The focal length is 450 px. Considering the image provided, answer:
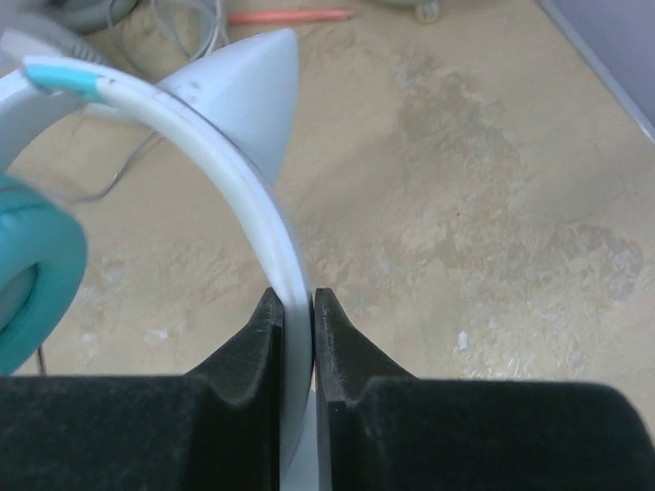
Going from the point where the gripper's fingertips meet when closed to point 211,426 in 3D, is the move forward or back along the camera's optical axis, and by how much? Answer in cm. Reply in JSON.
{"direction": "back", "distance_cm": 11.6}

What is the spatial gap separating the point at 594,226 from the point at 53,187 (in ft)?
1.74

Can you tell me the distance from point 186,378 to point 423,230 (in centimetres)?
40.0

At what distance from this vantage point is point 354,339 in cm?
9.8

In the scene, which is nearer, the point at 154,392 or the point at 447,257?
the point at 154,392

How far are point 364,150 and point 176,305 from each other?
23.6cm

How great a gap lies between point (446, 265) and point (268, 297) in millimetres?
313

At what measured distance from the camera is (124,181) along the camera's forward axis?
1.455 feet

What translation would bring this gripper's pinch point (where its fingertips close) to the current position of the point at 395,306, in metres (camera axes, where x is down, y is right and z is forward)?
(0.038, 0.071, 0.262)

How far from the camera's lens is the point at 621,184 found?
1.376ft

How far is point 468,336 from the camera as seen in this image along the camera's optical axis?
0.40 meters

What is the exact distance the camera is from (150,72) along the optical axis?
1.480 feet

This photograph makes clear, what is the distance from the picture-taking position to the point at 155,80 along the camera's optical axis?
1.471 ft

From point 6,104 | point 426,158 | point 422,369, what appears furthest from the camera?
point 426,158

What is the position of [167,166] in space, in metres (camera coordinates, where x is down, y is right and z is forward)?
(-0.080, -0.163, 0.444)

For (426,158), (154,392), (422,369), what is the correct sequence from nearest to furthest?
(154,392) → (422,369) → (426,158)

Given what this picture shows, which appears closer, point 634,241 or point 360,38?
point 634,241

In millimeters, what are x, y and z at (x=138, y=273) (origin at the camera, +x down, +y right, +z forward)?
(28, -186, 427)

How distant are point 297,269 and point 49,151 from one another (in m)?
0.45

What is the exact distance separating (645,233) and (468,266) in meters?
0.16

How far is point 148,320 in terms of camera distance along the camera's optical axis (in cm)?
41.9

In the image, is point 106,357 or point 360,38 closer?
point 106,357

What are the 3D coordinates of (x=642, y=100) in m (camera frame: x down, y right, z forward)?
(-0.140, 0.303, 0.443)

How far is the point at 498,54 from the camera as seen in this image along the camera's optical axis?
1.463 ft

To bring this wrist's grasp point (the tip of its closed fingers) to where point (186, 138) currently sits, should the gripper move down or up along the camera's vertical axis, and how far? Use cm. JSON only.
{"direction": "up", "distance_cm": 4.7}

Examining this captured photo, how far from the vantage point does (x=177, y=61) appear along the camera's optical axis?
0.45 meters

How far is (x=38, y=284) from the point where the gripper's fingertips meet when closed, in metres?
0.09
